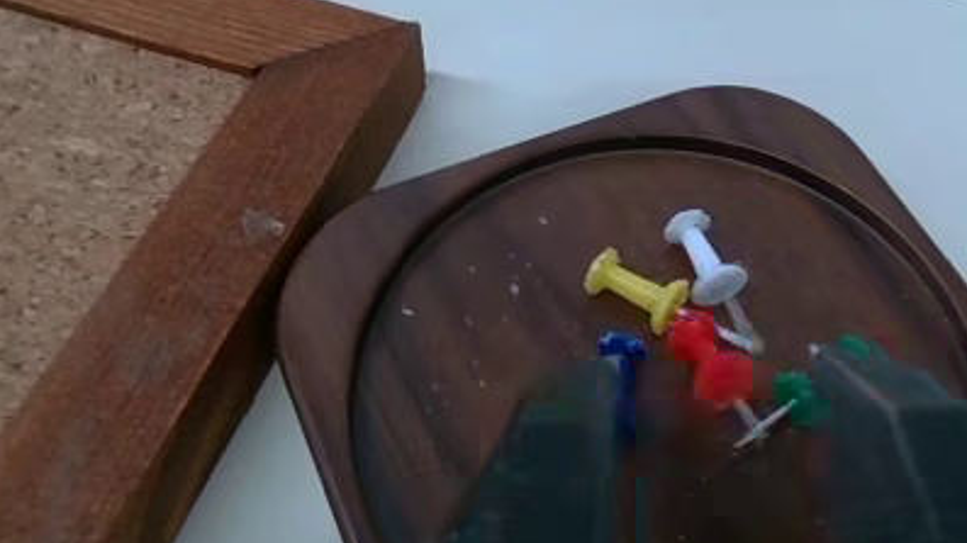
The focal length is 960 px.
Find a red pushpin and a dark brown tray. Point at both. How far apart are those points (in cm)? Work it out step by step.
Red pushpin: pixel (724, 373), depth ≈ 12.4 cm
Dark brown tray: pixel (432, 300), depth ≈ 12.8 cm
Difference in the image plane ≈ 3.9 cm
Depth difference = 12.8 − 12.4 = 0.4 cm
Distance = √(difference in the image plane² + depth difference²) = √(3.9² + 0.4²) = 3.9 cm
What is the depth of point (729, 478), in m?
0.120
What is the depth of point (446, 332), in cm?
12.6
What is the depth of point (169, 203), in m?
0.128
